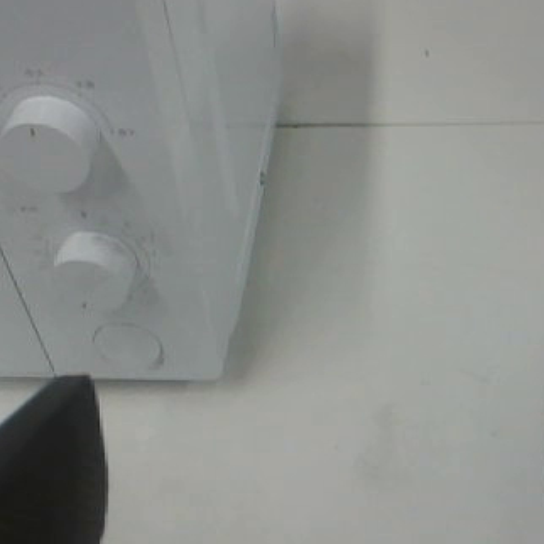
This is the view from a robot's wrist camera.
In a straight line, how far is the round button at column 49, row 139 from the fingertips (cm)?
24.2
